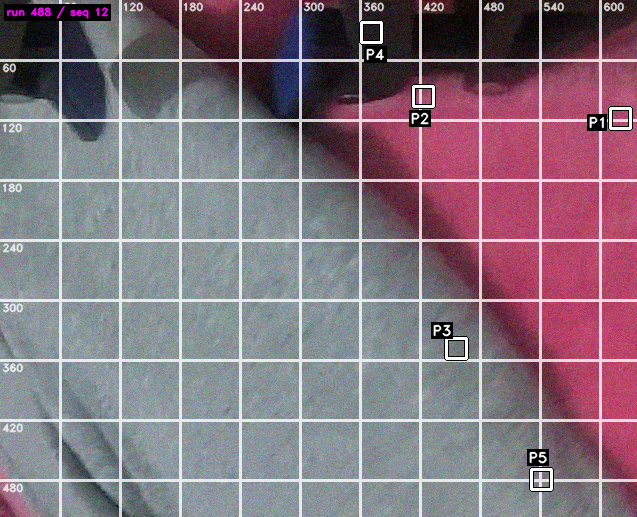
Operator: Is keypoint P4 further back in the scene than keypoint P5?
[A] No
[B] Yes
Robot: A
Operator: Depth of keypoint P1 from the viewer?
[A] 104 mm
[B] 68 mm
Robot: A
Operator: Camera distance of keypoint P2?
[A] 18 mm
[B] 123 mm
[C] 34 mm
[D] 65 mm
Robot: B
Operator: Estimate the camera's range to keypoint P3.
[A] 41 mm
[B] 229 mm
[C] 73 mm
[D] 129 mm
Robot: D
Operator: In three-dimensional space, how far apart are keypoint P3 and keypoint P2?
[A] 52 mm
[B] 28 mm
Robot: A
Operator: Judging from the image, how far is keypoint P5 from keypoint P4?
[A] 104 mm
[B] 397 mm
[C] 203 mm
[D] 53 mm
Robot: A
